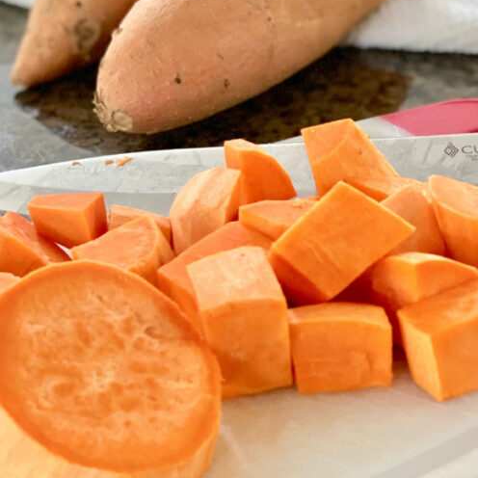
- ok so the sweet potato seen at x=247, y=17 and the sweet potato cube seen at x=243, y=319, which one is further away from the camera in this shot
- The sweet potato
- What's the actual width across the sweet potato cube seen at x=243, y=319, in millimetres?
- 25 mm
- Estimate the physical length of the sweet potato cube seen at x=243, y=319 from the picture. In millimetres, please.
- 41 mm
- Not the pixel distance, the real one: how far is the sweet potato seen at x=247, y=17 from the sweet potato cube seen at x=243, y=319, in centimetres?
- 20.0 cm
